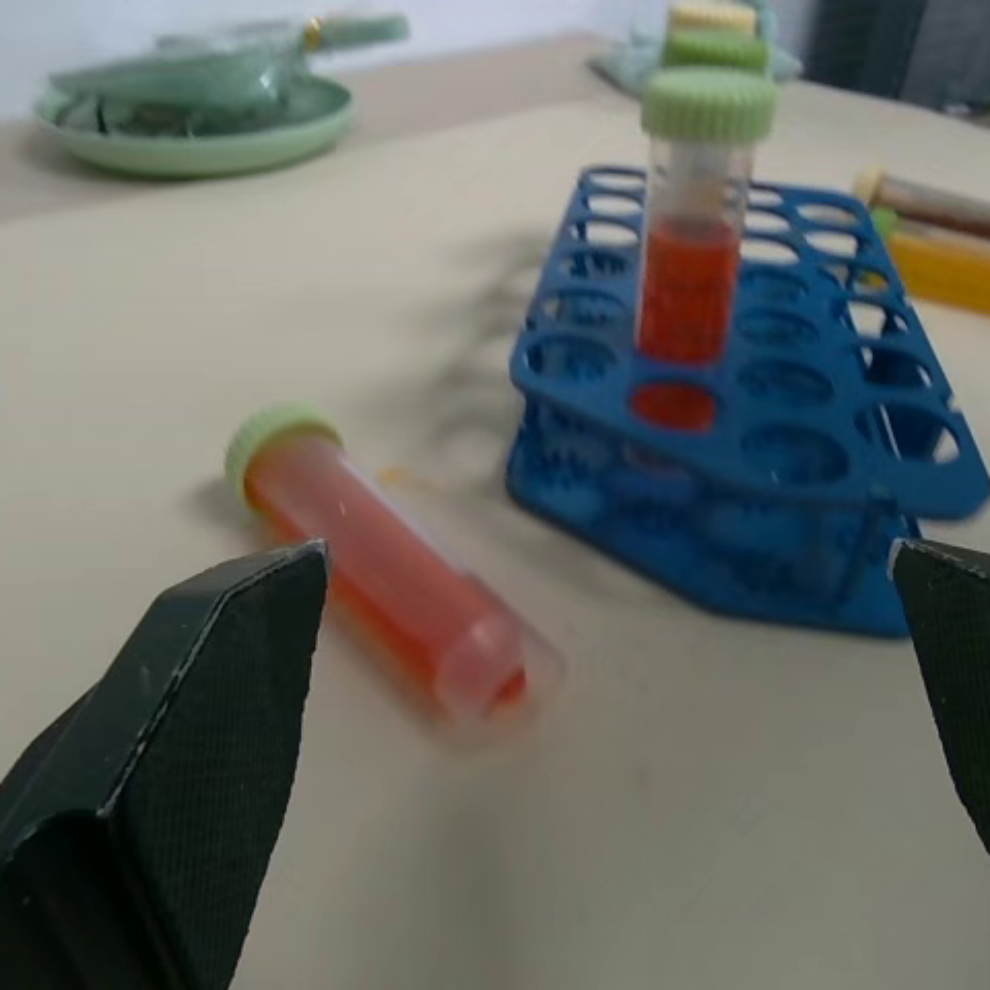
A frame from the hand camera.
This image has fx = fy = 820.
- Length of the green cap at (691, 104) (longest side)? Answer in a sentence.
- The longest measurement of the green cap at (691, 104) is around 3.3 centimeters.
